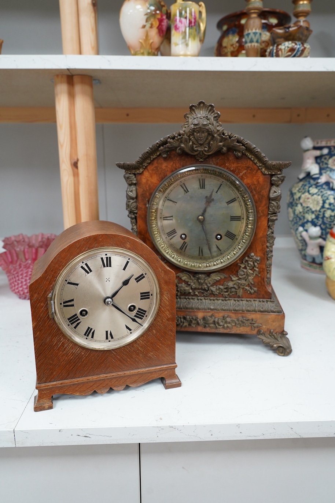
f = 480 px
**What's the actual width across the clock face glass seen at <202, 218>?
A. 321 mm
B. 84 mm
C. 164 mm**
C.

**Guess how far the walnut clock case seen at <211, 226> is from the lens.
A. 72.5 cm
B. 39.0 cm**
A.

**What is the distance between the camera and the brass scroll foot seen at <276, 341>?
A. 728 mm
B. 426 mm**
A.

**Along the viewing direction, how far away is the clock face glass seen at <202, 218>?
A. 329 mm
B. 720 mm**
B.

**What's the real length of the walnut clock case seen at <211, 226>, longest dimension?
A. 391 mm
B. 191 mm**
A.

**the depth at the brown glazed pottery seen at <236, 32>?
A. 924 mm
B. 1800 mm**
A.

